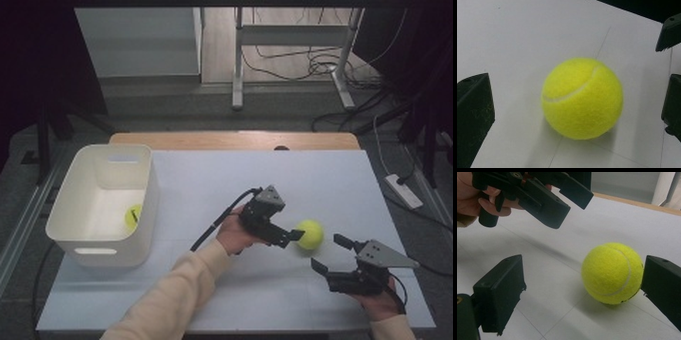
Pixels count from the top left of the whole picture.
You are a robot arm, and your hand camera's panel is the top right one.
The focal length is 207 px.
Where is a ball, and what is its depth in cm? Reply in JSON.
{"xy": [582, 98], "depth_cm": 14.2}
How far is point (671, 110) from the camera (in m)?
0.095
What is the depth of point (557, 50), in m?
0.253
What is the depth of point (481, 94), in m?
0.088
